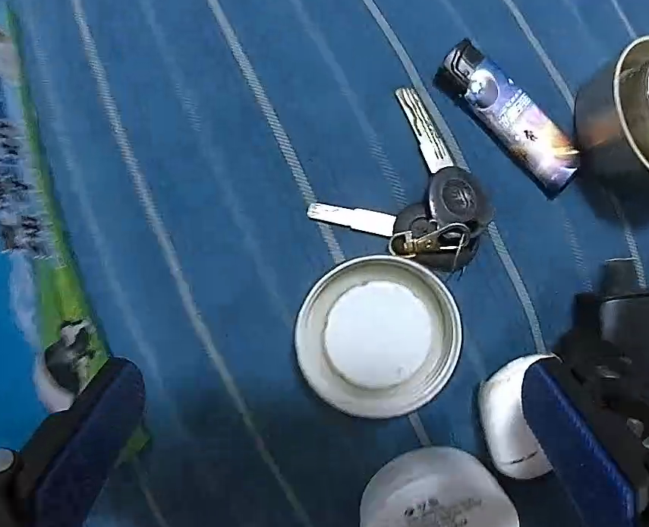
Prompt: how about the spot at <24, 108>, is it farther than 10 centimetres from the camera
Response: Yes.

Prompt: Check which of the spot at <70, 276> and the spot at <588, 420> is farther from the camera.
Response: The spot at <70, 276>.

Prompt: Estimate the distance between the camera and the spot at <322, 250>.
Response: Approx. 20.1 centimetres.

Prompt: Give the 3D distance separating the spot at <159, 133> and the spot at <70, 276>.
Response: Approx. 7.8 centimetres.

